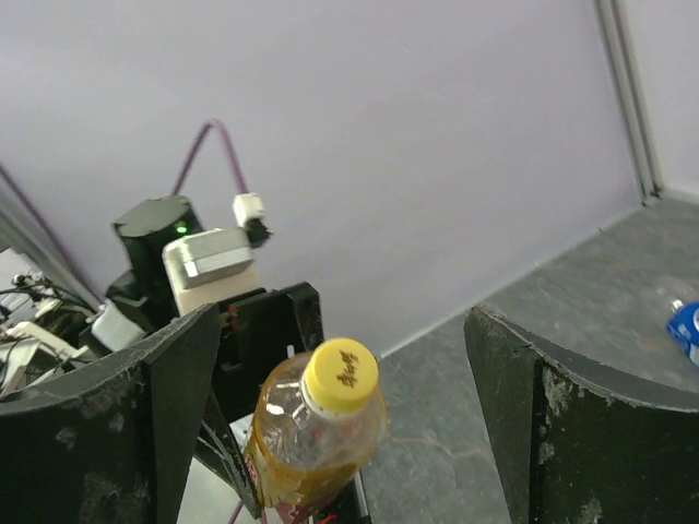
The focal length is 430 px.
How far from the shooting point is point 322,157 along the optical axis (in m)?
0.736

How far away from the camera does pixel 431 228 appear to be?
2.688 ft

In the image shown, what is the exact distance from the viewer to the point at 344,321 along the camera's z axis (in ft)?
2.859

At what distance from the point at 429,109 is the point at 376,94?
3.84 inches

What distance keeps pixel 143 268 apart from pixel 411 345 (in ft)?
1.907

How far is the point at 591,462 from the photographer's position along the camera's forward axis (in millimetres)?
75

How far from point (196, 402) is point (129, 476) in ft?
0.127

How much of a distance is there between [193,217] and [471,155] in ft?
1.911

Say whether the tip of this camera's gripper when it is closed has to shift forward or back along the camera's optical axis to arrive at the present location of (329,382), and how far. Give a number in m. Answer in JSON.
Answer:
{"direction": "forward", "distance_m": 0.026}

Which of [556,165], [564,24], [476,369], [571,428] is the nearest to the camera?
[571,428]

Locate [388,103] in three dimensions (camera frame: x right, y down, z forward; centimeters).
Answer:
(6.8, -26.9, 71.7)

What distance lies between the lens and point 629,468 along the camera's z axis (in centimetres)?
6.5

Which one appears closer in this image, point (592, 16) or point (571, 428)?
point (571, 428)

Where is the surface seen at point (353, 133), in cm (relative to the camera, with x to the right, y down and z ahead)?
(1.0, -22.1, 72.8)

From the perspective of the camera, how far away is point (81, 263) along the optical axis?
74.7cm

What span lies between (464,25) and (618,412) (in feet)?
2.476

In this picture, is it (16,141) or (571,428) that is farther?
(16,141)

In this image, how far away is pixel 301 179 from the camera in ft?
2.445

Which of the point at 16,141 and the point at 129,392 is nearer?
the point at 129,392

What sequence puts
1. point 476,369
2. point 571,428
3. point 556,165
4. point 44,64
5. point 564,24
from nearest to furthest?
point 571,428, point 476,369, point 44,64, point 564,24, point 556,165

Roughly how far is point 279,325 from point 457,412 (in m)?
0.426

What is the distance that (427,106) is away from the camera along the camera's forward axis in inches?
28.65

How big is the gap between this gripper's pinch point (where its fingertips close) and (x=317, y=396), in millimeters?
50

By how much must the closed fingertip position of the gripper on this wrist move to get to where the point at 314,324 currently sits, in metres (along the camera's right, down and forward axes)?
(-0.022, 0.027, 0.160)

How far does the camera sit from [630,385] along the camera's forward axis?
7.9 cm

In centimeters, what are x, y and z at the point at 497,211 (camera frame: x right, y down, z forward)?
(28.9, -10.1, 82.5)

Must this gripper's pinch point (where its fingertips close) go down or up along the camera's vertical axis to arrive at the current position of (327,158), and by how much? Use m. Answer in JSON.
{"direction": "up", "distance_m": 0.198}
